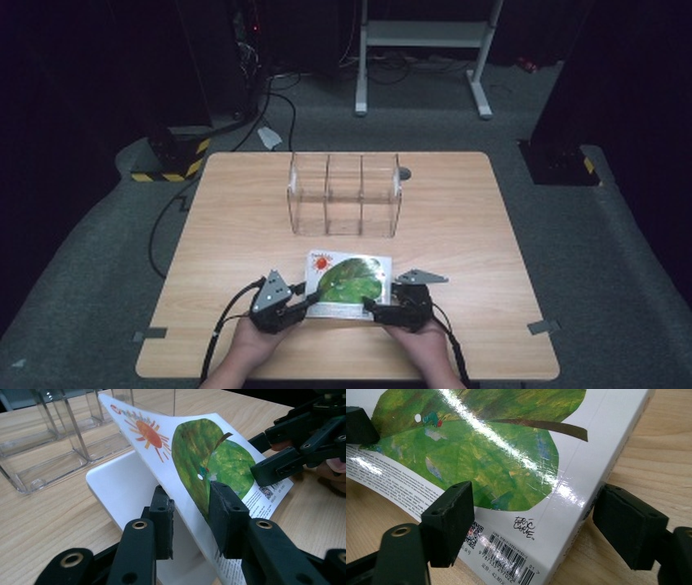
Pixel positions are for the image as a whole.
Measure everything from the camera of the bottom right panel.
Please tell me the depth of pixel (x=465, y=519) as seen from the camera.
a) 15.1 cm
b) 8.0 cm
b
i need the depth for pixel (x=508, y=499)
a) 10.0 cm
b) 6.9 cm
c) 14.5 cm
a
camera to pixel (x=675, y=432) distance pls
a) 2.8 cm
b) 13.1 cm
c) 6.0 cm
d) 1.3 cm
b
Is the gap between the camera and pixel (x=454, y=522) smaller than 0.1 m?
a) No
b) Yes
b
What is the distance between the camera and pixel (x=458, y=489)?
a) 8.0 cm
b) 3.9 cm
a
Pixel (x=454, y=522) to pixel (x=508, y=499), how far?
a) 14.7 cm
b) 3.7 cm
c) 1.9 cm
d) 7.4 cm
b
